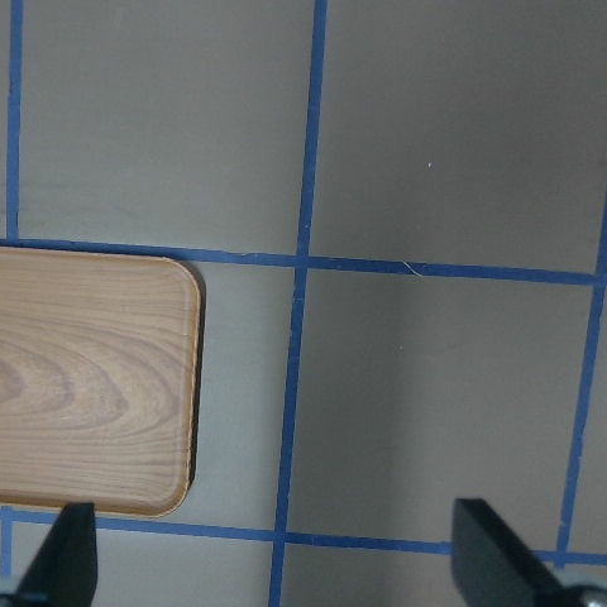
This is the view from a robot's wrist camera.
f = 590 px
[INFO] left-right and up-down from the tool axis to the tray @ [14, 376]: Left by 19.6 centimeters; down by 4.2 centimeters
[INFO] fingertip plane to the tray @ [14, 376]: 34.0 centimeters
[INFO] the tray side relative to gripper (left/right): Left
